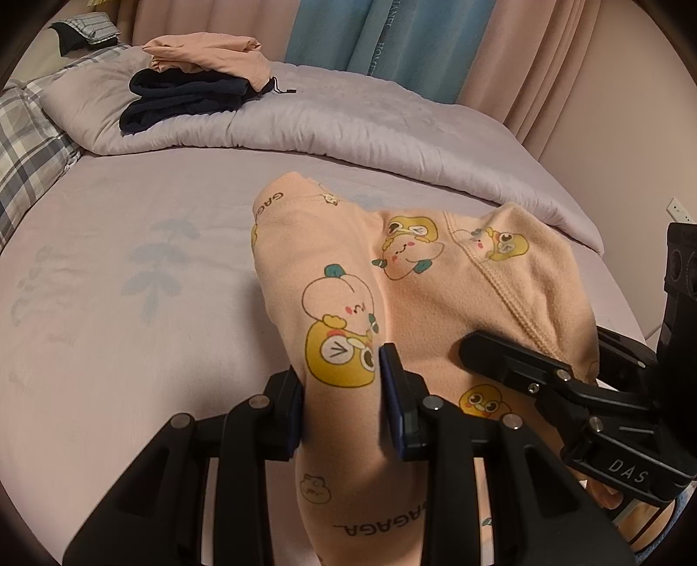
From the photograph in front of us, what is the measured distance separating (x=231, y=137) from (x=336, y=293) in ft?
1.261

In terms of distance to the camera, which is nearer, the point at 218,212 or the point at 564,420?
the point at 564,420

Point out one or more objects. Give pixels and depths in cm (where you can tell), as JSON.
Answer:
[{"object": "plaid pillow", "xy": [26, 147]}, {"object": "pale lilac bed sheet", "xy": [130, 261], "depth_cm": 19.7}, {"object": "rolled lilac duvet", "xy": [348, 130], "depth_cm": 37.9}]

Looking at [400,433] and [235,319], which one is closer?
[400,433]

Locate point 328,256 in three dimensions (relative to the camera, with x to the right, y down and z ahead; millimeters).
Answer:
(-11, -13, 123)

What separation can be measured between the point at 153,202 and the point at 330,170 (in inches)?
10.25

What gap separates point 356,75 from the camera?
0.732 meters

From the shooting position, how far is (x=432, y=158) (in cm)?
40.5

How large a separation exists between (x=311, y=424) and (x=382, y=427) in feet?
0.078

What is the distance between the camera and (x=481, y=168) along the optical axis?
1.434 ft

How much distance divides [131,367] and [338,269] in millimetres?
176

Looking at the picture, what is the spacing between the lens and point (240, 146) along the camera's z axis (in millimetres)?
369

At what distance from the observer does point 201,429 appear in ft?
0.214

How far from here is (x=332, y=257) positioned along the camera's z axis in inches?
4.84

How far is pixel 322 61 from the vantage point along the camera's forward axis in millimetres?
733

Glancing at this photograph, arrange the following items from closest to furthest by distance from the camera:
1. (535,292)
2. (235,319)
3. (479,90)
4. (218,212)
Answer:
(535,292)
(235,319)
(218,212)
(479,90)

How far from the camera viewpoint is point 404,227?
0.545 ft

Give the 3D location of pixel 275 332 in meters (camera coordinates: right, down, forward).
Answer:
(-0.059, 0.037, 0.202)
